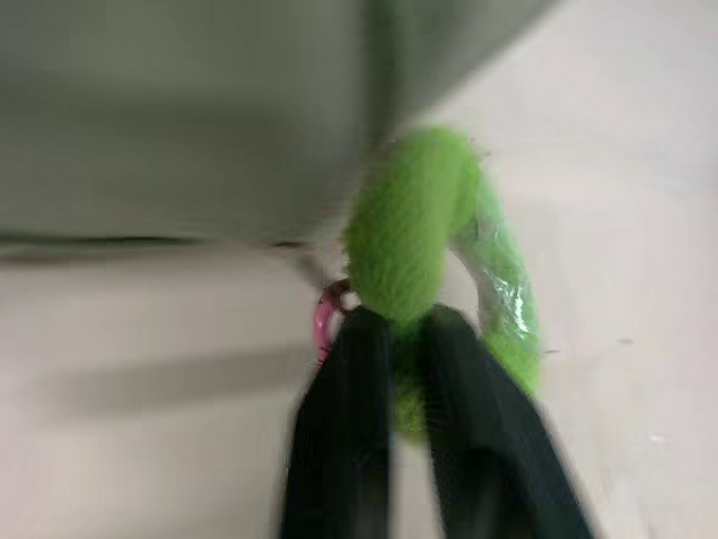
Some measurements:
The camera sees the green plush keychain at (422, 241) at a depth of 8 cm.
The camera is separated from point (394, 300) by 8 cm.
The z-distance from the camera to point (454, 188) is 9 cm.
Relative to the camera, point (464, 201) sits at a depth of 10 cm.
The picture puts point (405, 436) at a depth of 9 cm.
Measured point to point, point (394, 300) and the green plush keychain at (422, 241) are 1 cm apart.
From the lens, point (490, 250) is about 11 cm away.
